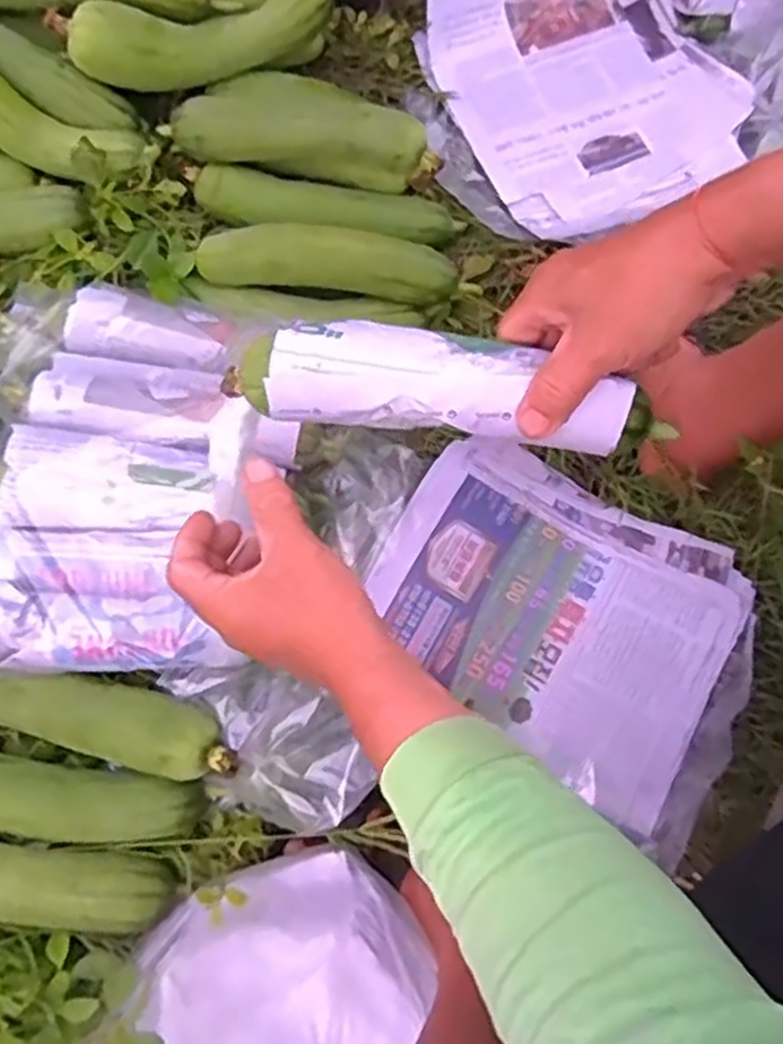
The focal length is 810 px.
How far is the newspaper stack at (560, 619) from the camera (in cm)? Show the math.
Opposite edges: (374, 564), (729, 757)
Actual span: about 33.4 cm
Span in pixels = sqrt((729 - 374)^2 + (757 - 564)^2) = 404 px
Depth = focal length * actual span / span in pixels = 810 * 33.4 / 404 = 67.0 cm
